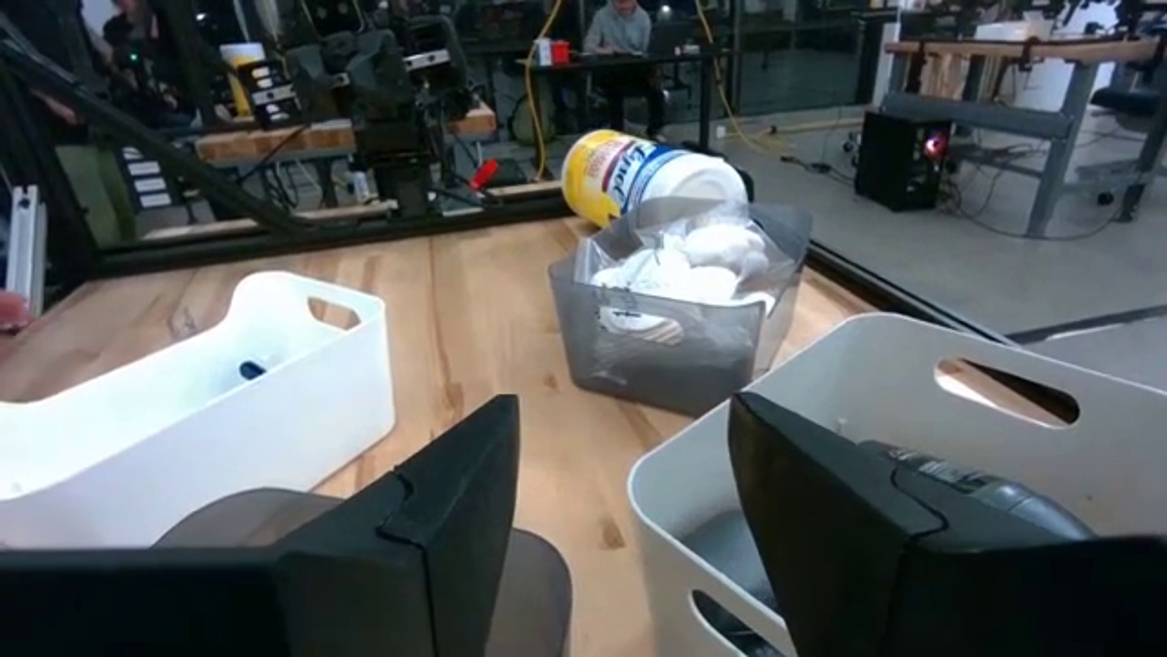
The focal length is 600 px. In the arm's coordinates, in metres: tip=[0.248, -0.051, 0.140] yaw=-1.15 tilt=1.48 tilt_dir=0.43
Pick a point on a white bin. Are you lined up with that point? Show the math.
White bin: at (172, 435)
Where the gripper would land if lowered straight down: below the picture
Offset right in the picture ≈ -0.194 m
Offset up in the picture ≈ 0.117 m
Picture right, in the arm's axes = (cos(yaw), sin(yaw)) = (cos(-1.15), sin(-1.15)) = (0.408, -0.913)
Picture up, in the arm's axes = (-sin(yaw), cos(yaw)) = (0.913, 0.408)
Move = offset right × picture right + offset up × picture up = -0.194 × (0.408, -0.913) + 0.117 × (0.913, 0.408) = (0.028, 0.225) m
Target = tip + move = (0.248, -0.051) + (0.028, 0.225) = (0.276, 0.174) m
Distance to move = √(0.028² + 0.225²) = 0.227 m
Lined up (within 0.02 m)? 0.227 ≥ 0.02, so no
